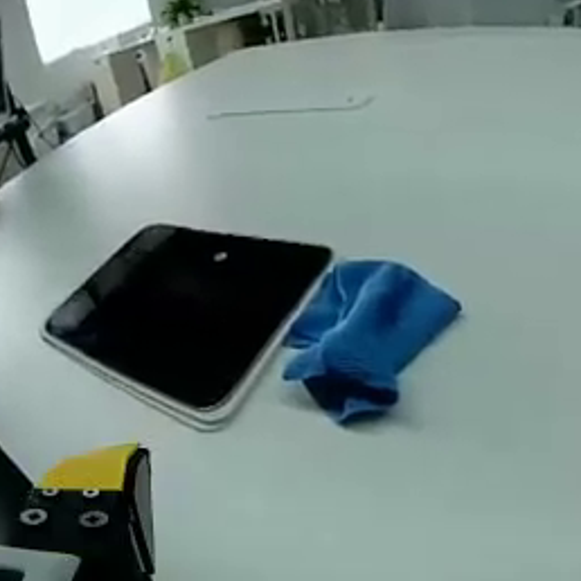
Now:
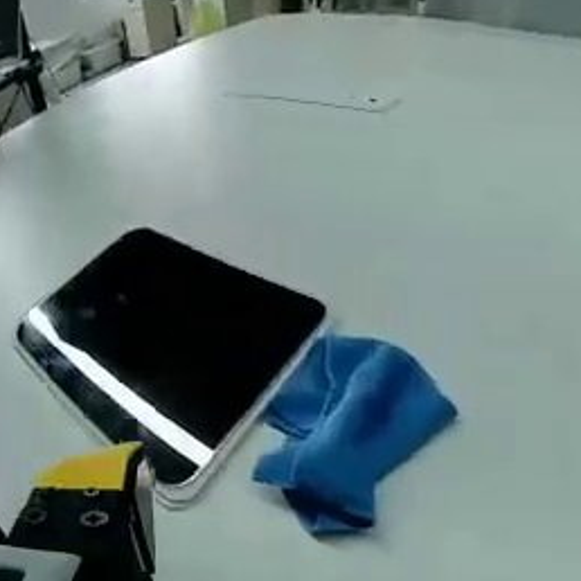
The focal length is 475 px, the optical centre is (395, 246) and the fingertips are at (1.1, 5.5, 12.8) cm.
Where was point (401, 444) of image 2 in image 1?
[416, 335]
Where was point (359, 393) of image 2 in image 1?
[372, 294]
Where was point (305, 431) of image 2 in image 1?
[325, 342]
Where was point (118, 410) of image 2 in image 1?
[147, 364]
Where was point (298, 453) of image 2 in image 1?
[321, 345]
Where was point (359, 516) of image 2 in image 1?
[384, 390]
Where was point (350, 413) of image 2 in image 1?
[366, 309]
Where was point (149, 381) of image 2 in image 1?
[173, 340]
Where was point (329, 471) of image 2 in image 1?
[354, 352]
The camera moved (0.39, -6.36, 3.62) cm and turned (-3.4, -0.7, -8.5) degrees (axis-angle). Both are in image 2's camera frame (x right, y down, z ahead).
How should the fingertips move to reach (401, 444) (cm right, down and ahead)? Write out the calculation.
In image 1: (416, 335)
Lens distortion: too large to triangulate
Estimated depth ~ 22.9 cm
Right of the camera ~ 0.3 cm
Down from the camera ~ 10.2 cm
Offset = (right, down, depth) - fingertips = (0.3, 10.2, 22.9) - (1.1, 5.5, 12.8) = (-0.8, 4.7, 10.1) cm
Between the fingers? no
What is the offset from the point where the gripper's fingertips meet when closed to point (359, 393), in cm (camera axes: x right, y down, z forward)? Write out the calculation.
In image 1: (372, 294)
Lens distortion: small
Corrected for the turn = (372, 294) rotated by (3.4, 0.7, 8.5) degrees = (373, 262)
Parallax in y = 262 - 393 = -131 px
Pixels from centre = 262 - 246 = 16 px
Depth = (focal length * move down - pixels from centre * move ahead) / parallax = (475 * (-6.36) - 16 * 3.62) / (-131) = (-3021 - 57.92) / (-131) = -3078.92 / (-131) = 23.5 cm
Right of the camera ~ -1.9 cm
Down from the camera ~ 7.6 cm
Offset = (right, down, depth) - fingertips = (-1.9, 7.6, 23.5) - (1.1, 5.5, 12.8) = (-3.0, 2.1, 10.7) cm
Between the fingers? no
